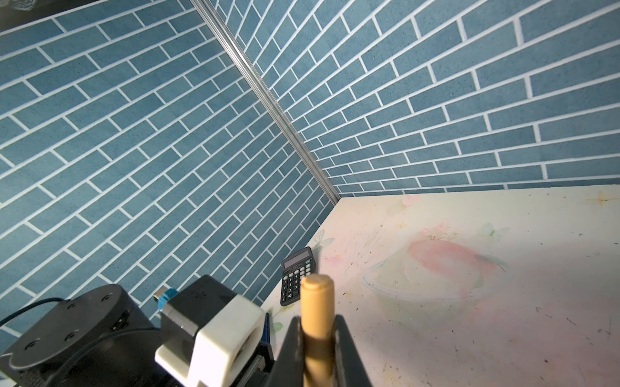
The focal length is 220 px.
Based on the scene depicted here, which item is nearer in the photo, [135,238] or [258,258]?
[135,238]

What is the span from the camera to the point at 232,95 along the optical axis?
2.316 ft

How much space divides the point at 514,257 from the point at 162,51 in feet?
3.019

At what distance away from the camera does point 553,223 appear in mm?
368

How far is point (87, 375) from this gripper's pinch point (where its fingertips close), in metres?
0.131

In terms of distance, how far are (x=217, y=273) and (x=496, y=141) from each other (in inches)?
30.21

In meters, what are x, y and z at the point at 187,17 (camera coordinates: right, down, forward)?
(-0.373, -0.505, 0.635)

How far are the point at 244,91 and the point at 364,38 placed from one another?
1.436 ft

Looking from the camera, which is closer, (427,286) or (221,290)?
(221,290)

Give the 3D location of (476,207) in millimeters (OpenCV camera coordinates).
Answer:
(353, 8, 479)

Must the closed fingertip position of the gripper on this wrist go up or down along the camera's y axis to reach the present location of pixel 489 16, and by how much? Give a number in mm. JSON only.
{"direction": "up", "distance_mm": 310}

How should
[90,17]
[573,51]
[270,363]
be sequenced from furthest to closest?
[90,17] → [573,51] → [270,363]

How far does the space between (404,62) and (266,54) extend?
41.5 cm

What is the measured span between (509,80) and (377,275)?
41.6 cm

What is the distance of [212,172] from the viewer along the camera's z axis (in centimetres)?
66.7

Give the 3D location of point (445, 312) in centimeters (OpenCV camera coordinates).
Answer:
(22.0, 17.4, 37.0)

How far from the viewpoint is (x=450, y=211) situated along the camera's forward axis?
1.686ft

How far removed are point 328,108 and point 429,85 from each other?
279mm

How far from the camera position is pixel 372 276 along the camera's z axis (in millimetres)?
513

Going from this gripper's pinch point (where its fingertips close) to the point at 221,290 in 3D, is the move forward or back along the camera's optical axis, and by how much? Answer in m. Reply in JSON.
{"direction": "forward", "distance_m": 0.027}

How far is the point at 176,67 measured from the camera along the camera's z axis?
61.6 centimetres

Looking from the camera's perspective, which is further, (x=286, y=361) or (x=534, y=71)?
(x=534, y=71)

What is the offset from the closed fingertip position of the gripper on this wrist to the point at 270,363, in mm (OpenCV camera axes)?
(-35, 69, 79)

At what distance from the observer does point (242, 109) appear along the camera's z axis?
0.722 metres

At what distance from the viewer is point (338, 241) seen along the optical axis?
2.256 ft

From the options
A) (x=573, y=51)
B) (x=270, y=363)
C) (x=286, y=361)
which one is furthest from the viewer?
(x=573, y=51)

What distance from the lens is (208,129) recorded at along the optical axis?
66.1cm
